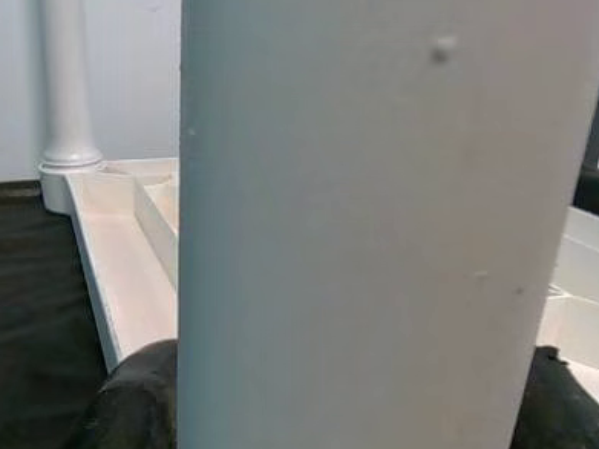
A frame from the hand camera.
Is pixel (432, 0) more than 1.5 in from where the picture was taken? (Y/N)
Y
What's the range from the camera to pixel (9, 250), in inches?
Around 17.8 in
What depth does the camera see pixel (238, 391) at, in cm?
Around 5.9 cm
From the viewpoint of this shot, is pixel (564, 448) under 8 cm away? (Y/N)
Y
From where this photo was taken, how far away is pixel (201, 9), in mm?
Around 59 mm
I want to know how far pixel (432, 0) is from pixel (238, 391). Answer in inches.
Around 1.5 in
